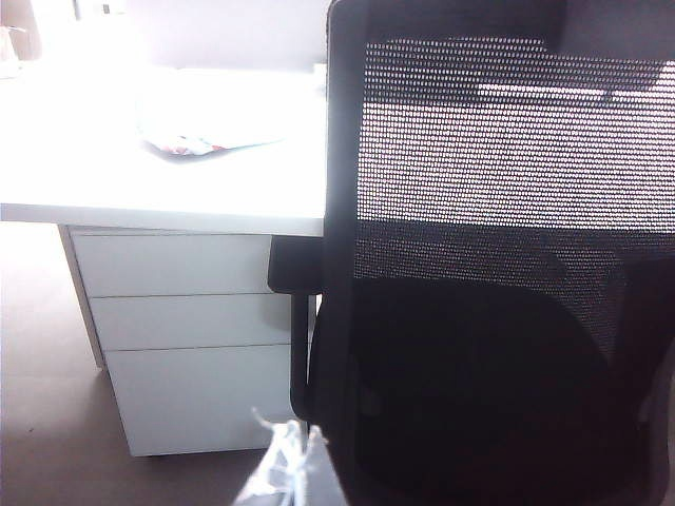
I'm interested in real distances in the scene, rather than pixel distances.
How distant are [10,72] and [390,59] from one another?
3.629ft

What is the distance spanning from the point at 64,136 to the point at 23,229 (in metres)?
1.553

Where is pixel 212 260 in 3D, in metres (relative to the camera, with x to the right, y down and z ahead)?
(-0.234, 0.012, 0.835)

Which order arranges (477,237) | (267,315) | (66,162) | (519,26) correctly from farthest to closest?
(267,315) → (66,162) → (477,237) → (519,26)

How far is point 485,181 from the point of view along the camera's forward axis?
0.446 meters

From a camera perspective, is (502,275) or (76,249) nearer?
(502,275)

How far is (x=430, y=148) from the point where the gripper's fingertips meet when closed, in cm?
36.7

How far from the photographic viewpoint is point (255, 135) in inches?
28.42

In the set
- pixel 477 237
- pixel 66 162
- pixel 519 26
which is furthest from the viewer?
pixel 66 162

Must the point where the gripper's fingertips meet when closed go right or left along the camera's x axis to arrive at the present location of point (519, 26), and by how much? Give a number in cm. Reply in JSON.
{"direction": "right", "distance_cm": 13.4}

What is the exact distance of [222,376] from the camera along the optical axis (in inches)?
38.66

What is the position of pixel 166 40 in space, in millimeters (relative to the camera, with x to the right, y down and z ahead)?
(-416, -494, 1111)

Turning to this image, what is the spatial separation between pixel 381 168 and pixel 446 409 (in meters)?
0.335

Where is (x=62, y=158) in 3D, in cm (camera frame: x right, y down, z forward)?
(-39.8, -13.4, 67.6)

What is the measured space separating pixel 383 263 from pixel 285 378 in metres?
0.580

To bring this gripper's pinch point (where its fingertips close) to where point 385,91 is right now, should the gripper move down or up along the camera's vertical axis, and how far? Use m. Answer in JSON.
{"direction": "up", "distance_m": 0.173}

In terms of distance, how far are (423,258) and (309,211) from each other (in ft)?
0.486

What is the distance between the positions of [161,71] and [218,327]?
653mm

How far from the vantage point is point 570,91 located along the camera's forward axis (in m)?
0.388

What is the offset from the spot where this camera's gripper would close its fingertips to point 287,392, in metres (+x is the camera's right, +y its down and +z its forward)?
(-0.116, 0.255, 0.920)

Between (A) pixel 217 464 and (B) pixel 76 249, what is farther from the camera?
(A) pixel 217 464

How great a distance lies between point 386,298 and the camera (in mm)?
523

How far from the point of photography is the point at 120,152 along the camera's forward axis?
706mm

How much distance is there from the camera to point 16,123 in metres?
0.810

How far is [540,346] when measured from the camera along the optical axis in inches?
21.83

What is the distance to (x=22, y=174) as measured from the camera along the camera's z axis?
0.620 m
